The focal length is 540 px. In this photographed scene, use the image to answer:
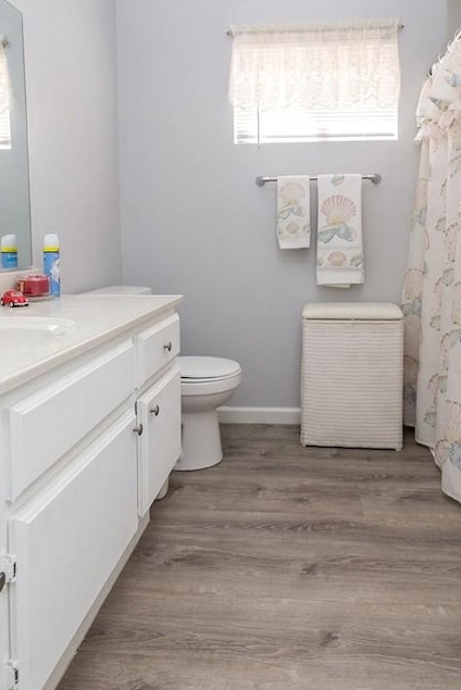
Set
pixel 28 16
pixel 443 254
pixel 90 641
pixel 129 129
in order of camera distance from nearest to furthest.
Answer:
pixel 90 641
pixel 28 16
pixel 443 254
pixel 129 129

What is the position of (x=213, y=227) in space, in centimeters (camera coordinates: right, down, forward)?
(-9, -62, 283)

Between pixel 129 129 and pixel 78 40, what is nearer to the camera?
pixel 78 40

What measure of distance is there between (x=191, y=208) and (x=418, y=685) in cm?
222

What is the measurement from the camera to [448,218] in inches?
81.1

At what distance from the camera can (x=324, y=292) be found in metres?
2.81

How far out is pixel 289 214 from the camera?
8.69ft

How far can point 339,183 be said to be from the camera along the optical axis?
257 centimetres

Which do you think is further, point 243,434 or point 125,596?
point 243,434

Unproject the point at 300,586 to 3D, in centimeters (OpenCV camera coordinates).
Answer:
(21, 69, 166)

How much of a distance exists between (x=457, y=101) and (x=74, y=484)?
1766 mm

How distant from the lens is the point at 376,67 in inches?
98.6

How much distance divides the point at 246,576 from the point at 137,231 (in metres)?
1.84

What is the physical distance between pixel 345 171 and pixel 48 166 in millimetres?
1420

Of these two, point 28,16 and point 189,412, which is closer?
point 28,16

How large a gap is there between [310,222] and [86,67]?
1.28m

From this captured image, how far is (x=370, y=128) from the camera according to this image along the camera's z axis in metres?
2.61

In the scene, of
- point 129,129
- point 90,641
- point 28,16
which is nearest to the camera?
point 90,641

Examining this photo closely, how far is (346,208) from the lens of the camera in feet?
8.51

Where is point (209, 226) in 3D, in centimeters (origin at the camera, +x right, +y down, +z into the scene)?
(-11, -63, 283)

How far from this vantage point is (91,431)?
52.5 inches

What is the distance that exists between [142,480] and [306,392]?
114cm

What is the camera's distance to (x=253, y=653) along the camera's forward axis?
1425 millimetres
